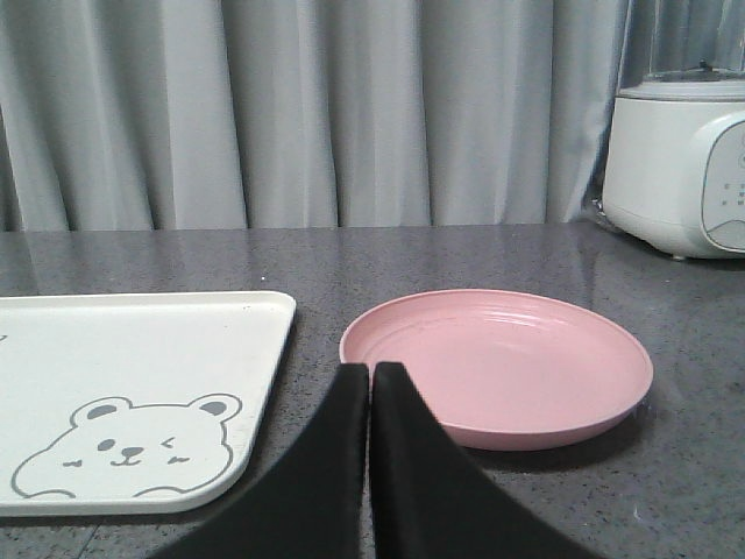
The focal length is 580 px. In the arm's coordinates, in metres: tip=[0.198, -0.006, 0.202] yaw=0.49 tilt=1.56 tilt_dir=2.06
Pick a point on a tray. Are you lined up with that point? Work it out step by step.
Tray: at (133, 395)
Going straight down, the gripper lands: below the image
Gap right in the image ~ -0.156 m
Gap up in the image ~ 0.222 m
Image right, in the arm's axes = (cos(yaw), sin(yaw)) = (cos(0.49), sin(0.49)) = (0.882, 0.471)
Image up, in the arm's axes = (-sin(yaw), cos(yaw)) = (-0.471, 0.882)
Move = gap right * image right + gap up * image up = -0.156 * (0.882, 0.471) + 0.222 * (-0.471, 0.882) = (-0.242, 0.122) m
Target = tip + move = (0.198, -0.006) + (-0.242, 0.122) = (-0.044, 0.116) m
Length of the move = sqrt((-0.242)**2 + 0.122**2) = 0.271 m
Lined up (within 0.02 m)? 0.271 >= 0.02, so no
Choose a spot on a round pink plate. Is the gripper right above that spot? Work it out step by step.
Round pink plate: at (518, 372)
Going straight down, the gripper lands: below the image
Gap right in the image ~ 0.099 m
Gap up in the image ~ 0.235 m
Image right, in the arm's axes = (cos(yaw), sin(yaw)) = (cos(0.49), sin(0.49)) = (0.882, 0.471)
Image up, in the arm's axes = (-sin(yaw), cos(yaw)) = (-0.471, 0.882)
Move = gap right * image right + gap up * image up = 0.099 * (0.882, 0.471) + 0.235 * (-0.471, 0.882) = (-0.023, 0.254) m
Target = tip + move = (0.198, -0.006) + (-0.023, 0.254) = (0.175, 0.248) m
Length of the move = sqrt((-0.023)**2 + 0.254**2) = 0.255 m
Lined up (within 0.02 m)? 0.255 >= 0.02, so no
